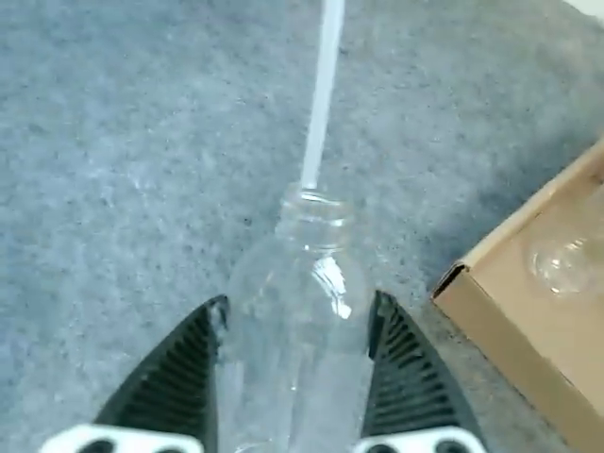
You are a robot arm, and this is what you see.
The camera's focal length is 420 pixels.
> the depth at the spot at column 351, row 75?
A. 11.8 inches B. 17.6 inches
A. 11.8 inches
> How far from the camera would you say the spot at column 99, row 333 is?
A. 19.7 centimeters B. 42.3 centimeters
A. 19.7 centimeters
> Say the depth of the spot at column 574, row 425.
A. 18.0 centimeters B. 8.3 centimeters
A. 18.0 centimeters
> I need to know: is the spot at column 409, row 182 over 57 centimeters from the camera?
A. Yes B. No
B. No
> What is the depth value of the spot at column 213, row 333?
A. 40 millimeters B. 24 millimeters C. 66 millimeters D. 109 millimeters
D. 109 millimeters
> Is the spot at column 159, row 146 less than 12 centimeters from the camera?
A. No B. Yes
A. No
